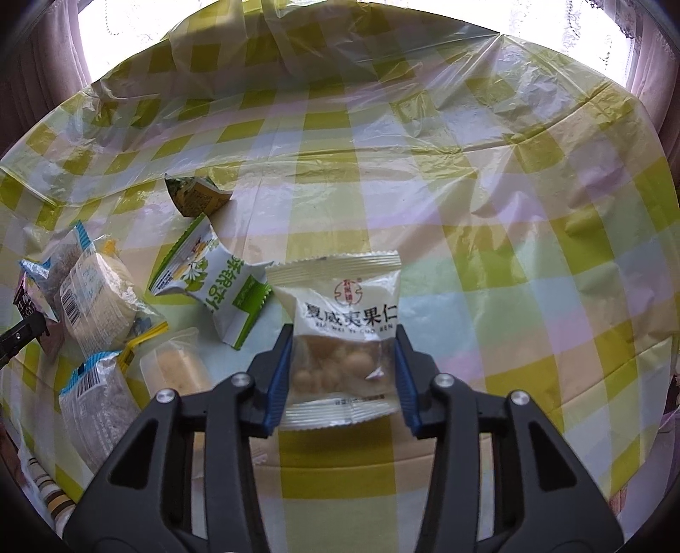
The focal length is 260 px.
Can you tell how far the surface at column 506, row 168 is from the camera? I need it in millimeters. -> 209 mm.
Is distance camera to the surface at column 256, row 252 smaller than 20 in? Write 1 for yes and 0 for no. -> 1
